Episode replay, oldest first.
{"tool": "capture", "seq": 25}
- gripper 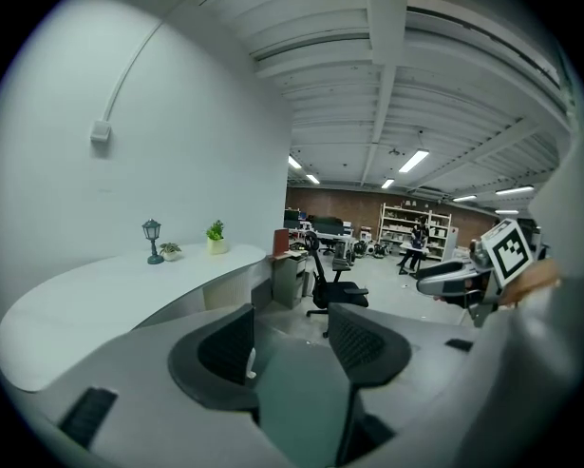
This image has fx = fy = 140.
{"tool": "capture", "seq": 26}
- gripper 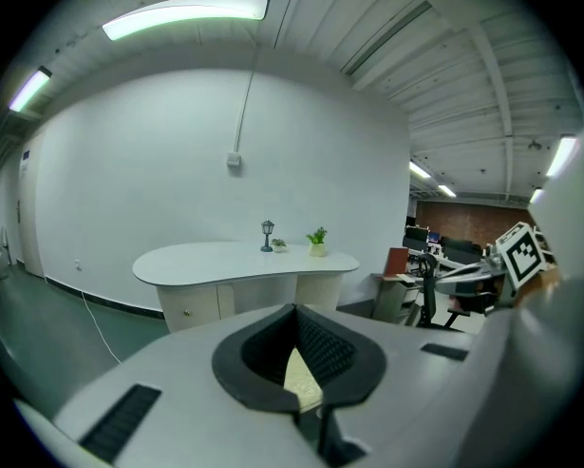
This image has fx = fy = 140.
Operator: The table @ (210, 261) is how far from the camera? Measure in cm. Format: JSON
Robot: {"answer_cm": 60.8}
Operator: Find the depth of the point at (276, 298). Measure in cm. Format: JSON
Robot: {"answer_cm": 114.1}
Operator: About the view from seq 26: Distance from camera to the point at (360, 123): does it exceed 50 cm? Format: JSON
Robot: {"answer": true}
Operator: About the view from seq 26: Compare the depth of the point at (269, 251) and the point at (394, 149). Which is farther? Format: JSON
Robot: {"answer": "point at (394, 149)"}
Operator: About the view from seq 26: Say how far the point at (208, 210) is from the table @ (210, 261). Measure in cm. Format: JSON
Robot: {"answer_cm": 40.9}
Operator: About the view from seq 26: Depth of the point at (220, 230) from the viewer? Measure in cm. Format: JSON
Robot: {"answer_cm": 90.9}
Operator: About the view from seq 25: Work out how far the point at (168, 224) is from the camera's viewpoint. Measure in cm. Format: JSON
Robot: {"answer_cm": 73.0}
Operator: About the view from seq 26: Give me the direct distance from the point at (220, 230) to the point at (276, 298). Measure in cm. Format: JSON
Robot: {"answer_cm": 70.1}
